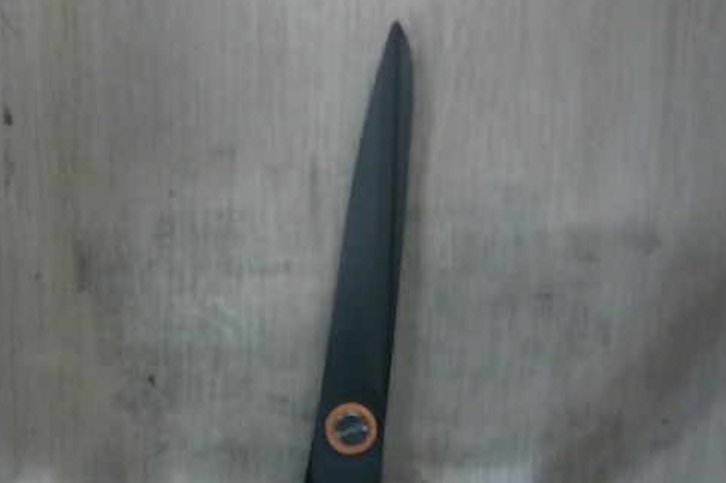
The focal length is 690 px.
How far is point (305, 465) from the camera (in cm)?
15.3
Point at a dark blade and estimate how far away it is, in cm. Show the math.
Location: (341, 479)
Edge pixels: (338, 277), (397, 283)
Apparent size = √((397 - 338)² + (283 - 277)²) = 59 px
True size ≈ 1.2 cm
Depth = focal length × true size / apparent size = 690 × 1.2 / 59 = 14.0 cm
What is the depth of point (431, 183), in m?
0.144
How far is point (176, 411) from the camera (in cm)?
15.0
